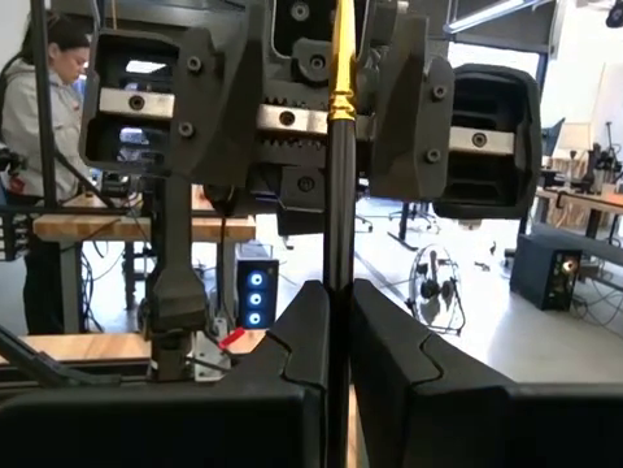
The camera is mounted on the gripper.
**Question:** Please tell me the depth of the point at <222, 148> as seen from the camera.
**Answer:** 0.5 feet

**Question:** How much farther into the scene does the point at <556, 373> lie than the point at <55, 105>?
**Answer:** 2.5 feet

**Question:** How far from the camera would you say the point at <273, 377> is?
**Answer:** 0.2 feet

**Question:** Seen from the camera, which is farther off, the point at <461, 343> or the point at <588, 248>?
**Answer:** The point at <588, 248>

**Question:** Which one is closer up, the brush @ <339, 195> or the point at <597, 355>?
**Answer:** The brush @ <339, 195>

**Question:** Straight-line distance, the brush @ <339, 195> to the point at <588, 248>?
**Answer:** 12.0 feet

